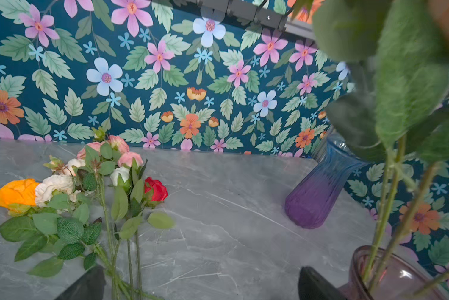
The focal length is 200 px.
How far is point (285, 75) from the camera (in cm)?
64.9
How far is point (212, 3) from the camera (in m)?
0.458
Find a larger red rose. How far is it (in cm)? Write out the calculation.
Pixel: (151, 184)
Opposite edges: (145, 180), (164, 200)
Size in the image = √((164 − 145)² + (200 − 180)²) = 28 px
True size ≈ 6.0 cm
Depth = focal length × true size / size in the image = 200 × 6.0 / 28 = 42.9 cm
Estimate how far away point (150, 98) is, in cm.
57.4
